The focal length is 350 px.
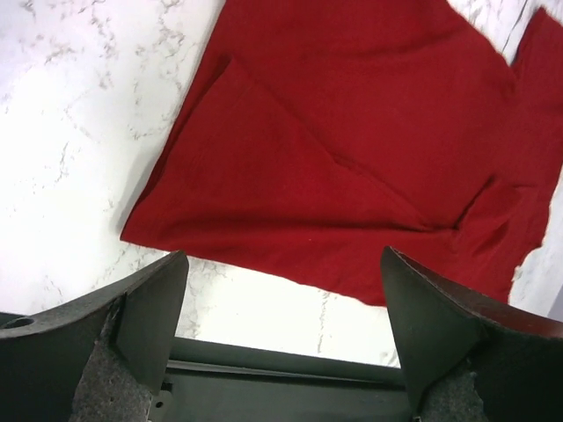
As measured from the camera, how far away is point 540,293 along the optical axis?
0.68 m

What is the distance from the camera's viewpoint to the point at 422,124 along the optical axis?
386 millimetres

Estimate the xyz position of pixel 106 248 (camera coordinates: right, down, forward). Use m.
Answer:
(-0.137, 0.028, 0.262)

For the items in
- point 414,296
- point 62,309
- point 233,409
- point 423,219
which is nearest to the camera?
point 62,309

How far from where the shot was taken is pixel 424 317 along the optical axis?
0.331ft

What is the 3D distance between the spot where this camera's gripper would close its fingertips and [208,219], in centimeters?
15.3

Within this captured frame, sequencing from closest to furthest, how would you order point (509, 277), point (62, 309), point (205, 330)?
point (62, 309) < point (205, 330) < point (509, 277)

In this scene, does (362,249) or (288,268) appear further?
(362,249)

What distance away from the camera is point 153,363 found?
109 millimetres

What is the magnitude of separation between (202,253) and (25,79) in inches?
6.70

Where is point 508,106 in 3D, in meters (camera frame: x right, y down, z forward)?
(0.299, -0.142, 0.458)

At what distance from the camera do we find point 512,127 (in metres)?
0.47

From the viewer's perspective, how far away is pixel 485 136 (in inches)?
17.70

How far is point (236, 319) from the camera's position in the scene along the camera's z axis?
1.108ft

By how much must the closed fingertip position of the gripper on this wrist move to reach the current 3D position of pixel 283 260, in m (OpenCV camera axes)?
(-0.001, 0.029, 0.190)

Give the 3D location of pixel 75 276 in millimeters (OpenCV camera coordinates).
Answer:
(-158, 48, 256)

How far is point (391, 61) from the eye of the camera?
342 millimetres

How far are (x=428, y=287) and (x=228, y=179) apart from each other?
21.5 cm

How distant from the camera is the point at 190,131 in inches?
10.35

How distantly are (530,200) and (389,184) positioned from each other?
0.32 metres

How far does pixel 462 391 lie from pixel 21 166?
26.7 centimetres

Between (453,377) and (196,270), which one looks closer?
(453,377)

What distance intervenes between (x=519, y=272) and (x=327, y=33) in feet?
1.82

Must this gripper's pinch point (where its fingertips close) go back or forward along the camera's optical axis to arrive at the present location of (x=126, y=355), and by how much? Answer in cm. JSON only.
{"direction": "back", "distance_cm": 5.8}

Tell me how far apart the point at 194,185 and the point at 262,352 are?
0.20 m

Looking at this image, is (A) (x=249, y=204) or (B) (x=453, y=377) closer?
(B) (x=453, y=377)

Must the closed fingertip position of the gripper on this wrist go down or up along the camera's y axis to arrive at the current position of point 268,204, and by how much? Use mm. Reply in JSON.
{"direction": "up", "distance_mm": 26}
